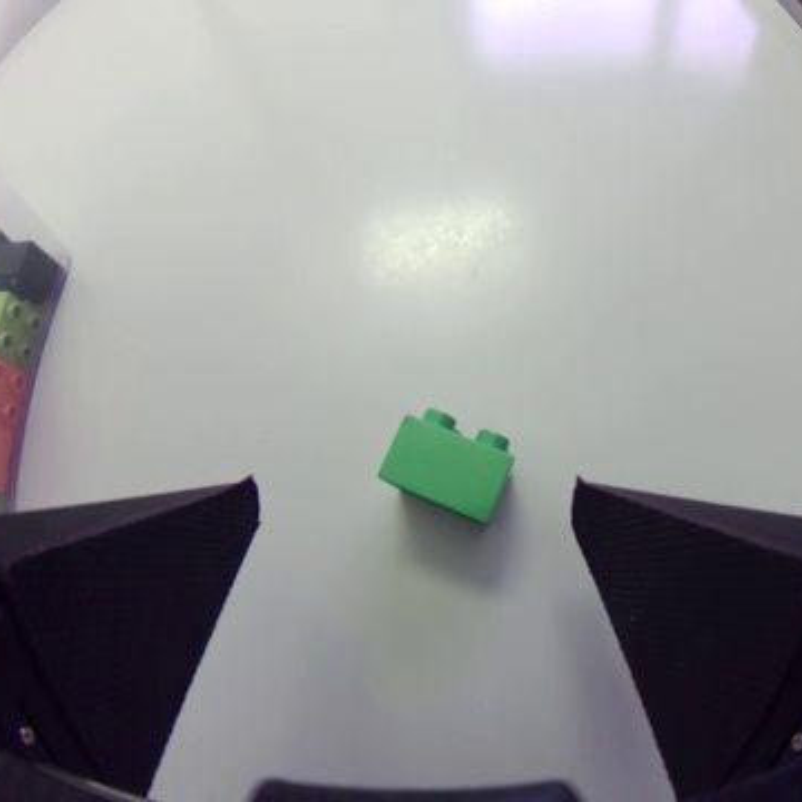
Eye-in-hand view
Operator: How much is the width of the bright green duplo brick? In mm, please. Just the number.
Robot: 20
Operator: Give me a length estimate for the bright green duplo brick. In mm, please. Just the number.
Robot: 32
